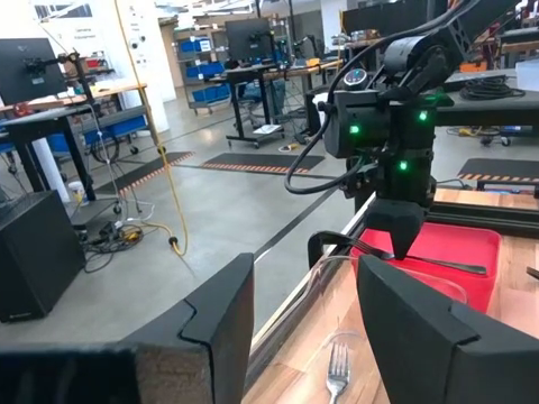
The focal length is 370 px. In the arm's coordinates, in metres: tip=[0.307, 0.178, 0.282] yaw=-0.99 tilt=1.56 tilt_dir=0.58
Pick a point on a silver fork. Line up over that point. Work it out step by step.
Silver fork: at (339, 365)
Spot straight below the gripper: below the picture
Error right in the picture ≈ 0.023 m
Error up in the picture ≈ 0.232 m
Picture right, in the arm's axes = (cos(yaw), sin(yaw)) = (cos(-0.99), sin(-0.99)) = (0.549, -0.836)
Picture up, in the arm's axes = (-sin(yaw), cos(yaw)) = (0.836, 0.549)
Move = error right × picture right + error up × picture up = 0.023 × (0.549, -0.836) + 0.232 × (0.836, 0.549) = (0.207, 0.108) m
New position = tip + move = (0.307, 0.178) + (0.207, 0.108) = (0.514, 0.286) m
Length of the move = √(0.207² + 0.108²) = 0.233 m
Lined up already (within 0.02 m)? 0.233 ≥ 0.02, so no
